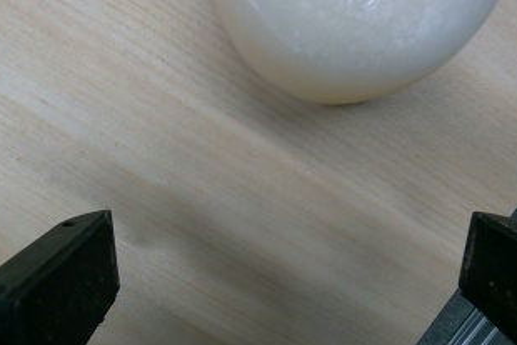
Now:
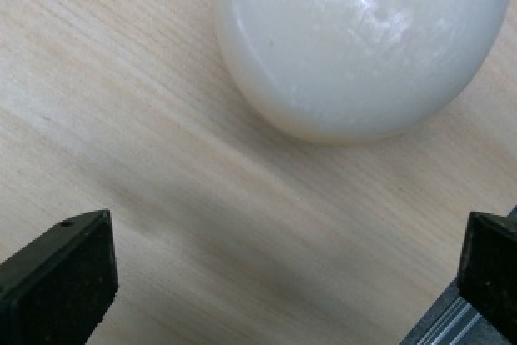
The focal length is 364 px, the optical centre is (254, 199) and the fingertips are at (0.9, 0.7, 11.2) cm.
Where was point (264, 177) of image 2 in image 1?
[271, 151]
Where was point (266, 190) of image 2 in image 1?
[274, 165]
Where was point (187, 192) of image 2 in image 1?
[192, 171]
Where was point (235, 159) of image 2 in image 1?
[241, 133]
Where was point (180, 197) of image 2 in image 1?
[185, 177]
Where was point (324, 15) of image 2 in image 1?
out of view
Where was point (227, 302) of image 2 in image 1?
[240, 289]
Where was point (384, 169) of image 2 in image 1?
[399, 135]
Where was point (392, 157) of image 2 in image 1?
[407, 121]
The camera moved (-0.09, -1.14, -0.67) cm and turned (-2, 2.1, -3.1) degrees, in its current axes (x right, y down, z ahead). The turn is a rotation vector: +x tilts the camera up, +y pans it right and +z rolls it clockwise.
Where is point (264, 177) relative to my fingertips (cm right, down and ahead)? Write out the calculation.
Match in image 1: (271, 151)
Lens distortion: small
Without the rotation = (271, 151) rotated by (2, -2.1, 3.1) degrees = (261, 139)
Shift in y = 139 - 177 = -38 px
Pixels from centre = 139 - 199 = -60 px
Depth = (focal length × move down - pixels from centre × move ahead) / shift = (364 × (-1.14) - (-60) × (-0.67)) / (-38) = (-414.96 - 40.2) / (-38) = -455.16 / (-38) = 12.0 cm
Right of the camera = (x - centre x) × depth / focal length = (264 - 254) × 12.0 / 364 = 0.3 cm
Down from the camera = (y - centre y) × depth / focal length = (177 - 199) × 12.0 / 364 = -0.7 cm
Offset = (right, down, depth) - fingertips = (0.3, -0.7, 12.0) - (0.9, 0.7, 11.2) = (-0.6, -1.4, 0.8) cm
If I closed now, would that point be between the fingertips? maybe
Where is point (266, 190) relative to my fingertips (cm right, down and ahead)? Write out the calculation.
Match in image 1: (274, 165)
Lens distortion: small
Without the rotation = (274, 165) rotated by (2, -2.1, 3.1) degrees = (263, 153)
Shift in y = 153 - 190 = -37 px
Pixels from centre = 153 - 199 = -46 px
Depth = (focal length × move down - pixels from centre × move ahead) / shift = (364 × (-1.14) - (-46) × (-0.67)) / (-37) = (-414.96 - 30.82) / (-37) = -445.78 / (-37) = 12.0 cm
Right of the camera = (x - centre x) × depth / focal length = (266 - 254) × 12.0 / 364 = 0.4 cm
Down from the camera = (y - centre y) × depth / focal length = (190 - 199) × 12.0 / 364 = -0.3 cm
Offset = (right, down, depth) - fingertips = (0.4, -0.3, 12.0) - (0.9, 0.7, 11.2) = (-0.5, -1.0, 0.8) cm
If I closed now, would that point be between the fingertips? maybe
